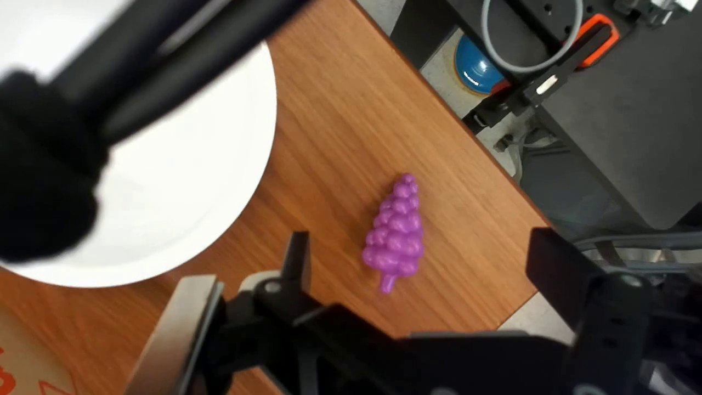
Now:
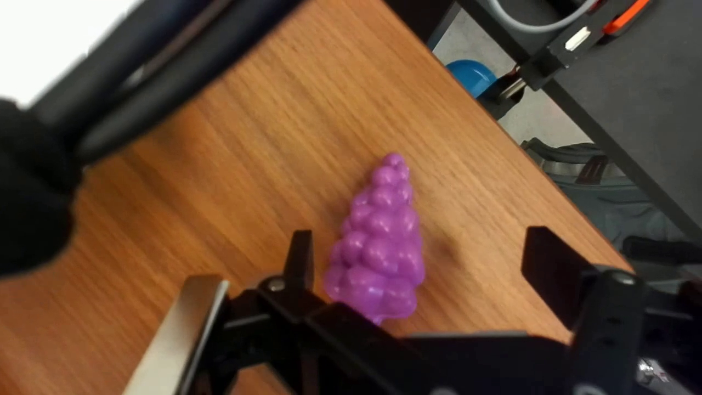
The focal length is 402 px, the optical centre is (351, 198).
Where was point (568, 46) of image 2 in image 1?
[539, 91]
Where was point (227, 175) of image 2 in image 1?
[301, 185]
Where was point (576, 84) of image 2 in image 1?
[553, 104]
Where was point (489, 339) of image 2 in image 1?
on the gripper
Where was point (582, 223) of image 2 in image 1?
[535, 217]
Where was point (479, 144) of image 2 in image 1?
[467, 163]
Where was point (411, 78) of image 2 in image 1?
[422, 118]
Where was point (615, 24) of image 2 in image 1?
[587, 61]
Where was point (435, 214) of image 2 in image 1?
[435, 211]
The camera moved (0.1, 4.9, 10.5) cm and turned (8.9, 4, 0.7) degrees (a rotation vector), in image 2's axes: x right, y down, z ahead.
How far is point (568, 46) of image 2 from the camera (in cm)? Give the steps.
Match in image 1: (539, 91)
Lens distortion: small
With the camera's turn undone = (539, 91) rotated by (-8.9, -4, -0.7) degrees = (500, 156)
Shift in y = 156 - 46 = 110 px
Pixels from centre = 156 - 198 = -42 px
Depth = (focal length * move down - pixels from centre * move ahead) / shift = (402 * 4.9 - (-42) * 10.5) / 110 = (1969.8 - (-441)) / 110 = 2410.8 / 110 = 21.9 cm
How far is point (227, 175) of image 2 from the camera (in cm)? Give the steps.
Match in image 1: (301, 185)
Lens distortion: small
With the camera's turn undone = (301, 185) rotated by (-8.9, -4, -0.7) degrees = (272, 249)
Shift in y = 249 - 175 = 74 px
Pixels from centre = 249 - 198 = 51 px
Depth = (focal length * move down - pixels from centre * move ahead) / shift = (402 * 4.9 - 51 * 10.5) / 74 = (1969.8 - 535.5) / 74 = 1434.3 / 74 = 19.4 cm
